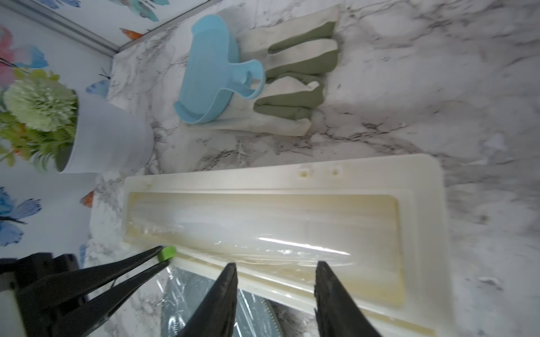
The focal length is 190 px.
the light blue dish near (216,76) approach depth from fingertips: 0.241 m.
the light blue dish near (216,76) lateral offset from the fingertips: Left: 0.083 m.
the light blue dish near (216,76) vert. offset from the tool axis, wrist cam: Up: 0.076 m.
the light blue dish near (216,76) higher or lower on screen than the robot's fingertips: Higher.
